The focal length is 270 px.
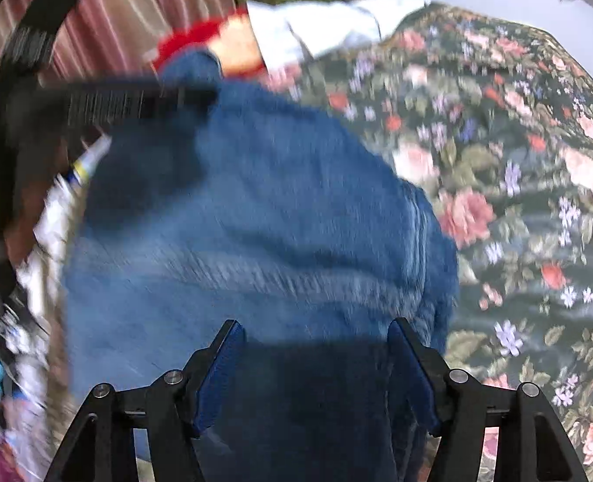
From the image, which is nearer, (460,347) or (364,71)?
(460,347)

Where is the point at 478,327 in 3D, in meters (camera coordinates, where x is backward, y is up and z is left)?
(-0.153, -0.062, -0.130)

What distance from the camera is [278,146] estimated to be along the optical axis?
0.139m

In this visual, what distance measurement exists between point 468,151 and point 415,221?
0.142 m

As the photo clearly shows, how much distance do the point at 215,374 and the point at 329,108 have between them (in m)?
0.259

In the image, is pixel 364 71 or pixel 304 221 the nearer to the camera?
pixel 304 221

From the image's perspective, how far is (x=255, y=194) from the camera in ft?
0.440

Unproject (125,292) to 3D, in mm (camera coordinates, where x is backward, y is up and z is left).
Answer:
(-119, -26, 90)

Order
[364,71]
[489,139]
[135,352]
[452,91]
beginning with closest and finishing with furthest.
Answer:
[135,352] < [489,139] < [452,91] < [364,71]

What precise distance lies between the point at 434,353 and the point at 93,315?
0.539ft

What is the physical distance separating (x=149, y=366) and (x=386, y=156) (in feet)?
0.781

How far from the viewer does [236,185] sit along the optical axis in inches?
5.36

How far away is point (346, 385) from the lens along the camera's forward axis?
10.3 cm

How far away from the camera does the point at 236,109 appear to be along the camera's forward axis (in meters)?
0.149

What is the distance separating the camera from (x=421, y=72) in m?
0.236

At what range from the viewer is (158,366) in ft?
0.346

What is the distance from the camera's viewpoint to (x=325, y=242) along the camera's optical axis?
123mm

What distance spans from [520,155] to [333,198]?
19.2 cm

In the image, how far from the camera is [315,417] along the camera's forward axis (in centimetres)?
9.8

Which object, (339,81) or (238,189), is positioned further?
(339,81)

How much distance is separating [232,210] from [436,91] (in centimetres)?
25.4

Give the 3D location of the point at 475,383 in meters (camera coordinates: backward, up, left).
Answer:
(-0.059, -0.043, -0.053)

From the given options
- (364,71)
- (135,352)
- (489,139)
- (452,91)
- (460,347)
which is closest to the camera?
(135,352)
